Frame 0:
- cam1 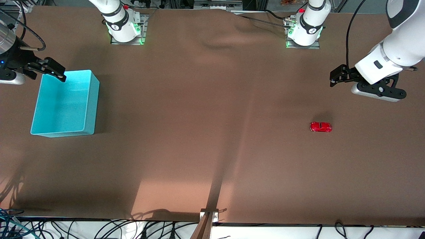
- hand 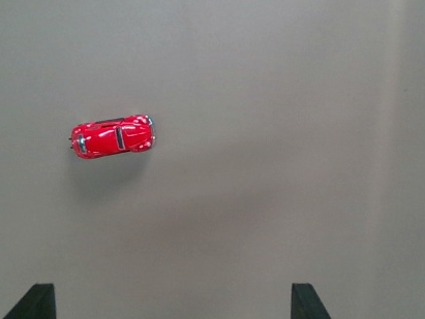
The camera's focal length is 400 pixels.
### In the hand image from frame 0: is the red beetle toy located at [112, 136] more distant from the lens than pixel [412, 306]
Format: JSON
{"answer": false}

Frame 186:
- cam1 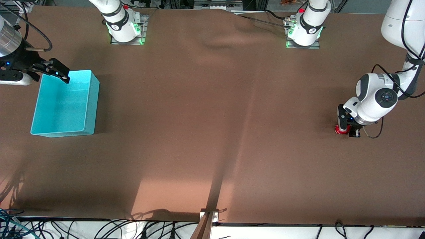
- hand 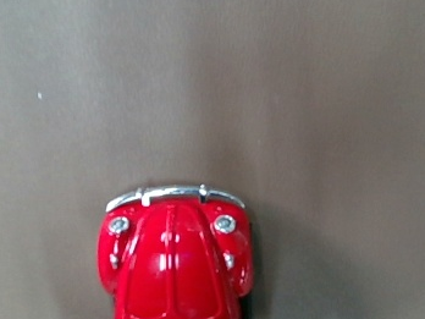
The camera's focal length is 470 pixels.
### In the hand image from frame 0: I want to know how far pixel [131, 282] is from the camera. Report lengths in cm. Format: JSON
{"answer_cm": 60.3}

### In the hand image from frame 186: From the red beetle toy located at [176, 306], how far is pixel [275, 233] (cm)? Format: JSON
{"answer_cm": 4.9}

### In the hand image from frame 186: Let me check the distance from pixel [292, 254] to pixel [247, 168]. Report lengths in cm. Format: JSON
{"answer_cm": 3.4}

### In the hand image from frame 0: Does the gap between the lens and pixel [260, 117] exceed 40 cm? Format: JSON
{"answer": true}

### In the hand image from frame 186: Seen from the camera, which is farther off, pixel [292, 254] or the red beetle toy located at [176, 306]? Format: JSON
{"answer": "pixel [292, 254]"}

